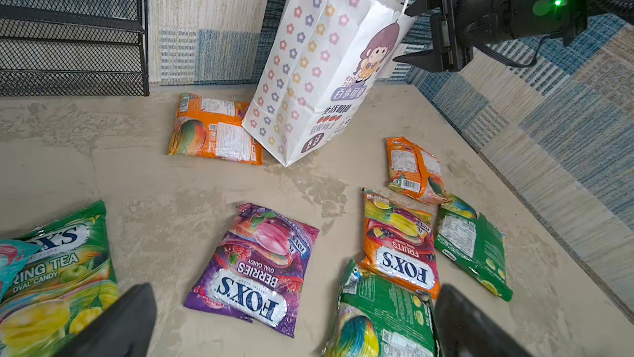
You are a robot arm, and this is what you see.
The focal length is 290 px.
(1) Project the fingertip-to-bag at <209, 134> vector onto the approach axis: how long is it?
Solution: Approx. 376 millimeters.
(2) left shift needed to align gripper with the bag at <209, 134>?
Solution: Yes.
